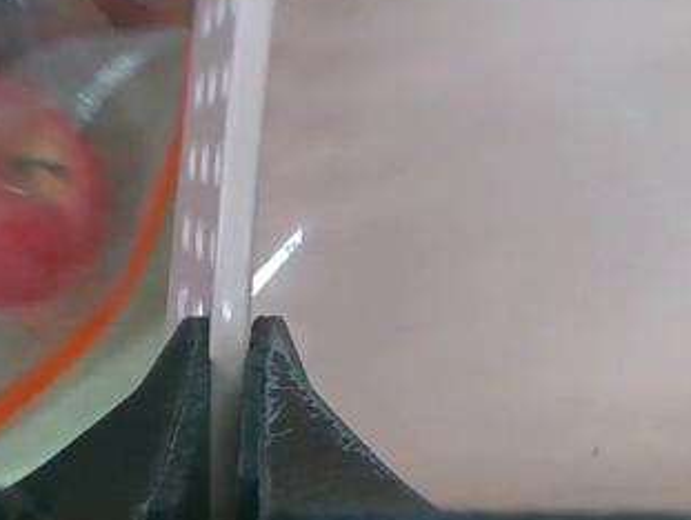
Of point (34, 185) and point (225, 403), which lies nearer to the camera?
Point (225, 403)

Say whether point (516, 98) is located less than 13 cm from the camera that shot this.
No

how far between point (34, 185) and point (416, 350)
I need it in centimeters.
11.9 cm

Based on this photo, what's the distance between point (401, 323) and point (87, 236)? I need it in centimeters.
10.2 cm

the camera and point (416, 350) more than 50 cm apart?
No

